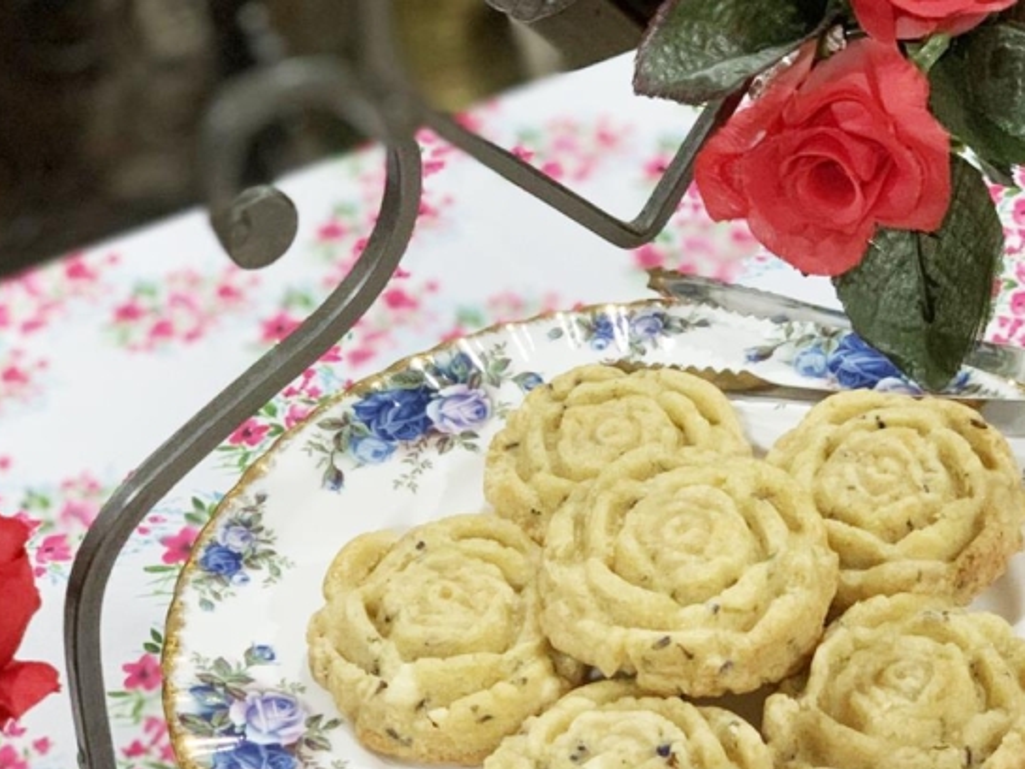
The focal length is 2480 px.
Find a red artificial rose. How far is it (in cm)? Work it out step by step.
Position in the image: (832, 158)
Opposite edges: (709, 211), (930, 115)
Apparent size = √((930 − 709)² + (211 − 115)²) = 241 px
Real size ≈ 5.5 cm
Depth = focal length × real size ÷ apparent size = 2480 × 5.5 ÷ 241 = 56.6 cm
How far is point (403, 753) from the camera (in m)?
0.622
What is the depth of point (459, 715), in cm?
61.4
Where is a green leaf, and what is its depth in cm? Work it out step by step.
Position in the image: (930, 284)
Opposite edges: (892, 360), (982, 179)
Apparent size = √((982 − 892)² + (360 − 179)²) = 202 px
Real size ≈ 4.9 cm
Depth = focal length × real size ÷ apparent size = 2480 × 4.9 ÷ 202 = 60.2 cm
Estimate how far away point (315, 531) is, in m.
0.697
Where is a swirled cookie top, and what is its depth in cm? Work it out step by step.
Position in the image: (687, 572)
Opposite edges: (540, 572), (834, 576)
Apparent size = √((834 − 540)² + (576 − 572)²) = 294 px
Real size ≈ 7.2 cm
Depth = focal length × real size ÷ apparent size = 2480 × 7.2 ÷ 294 = 60.7 cm
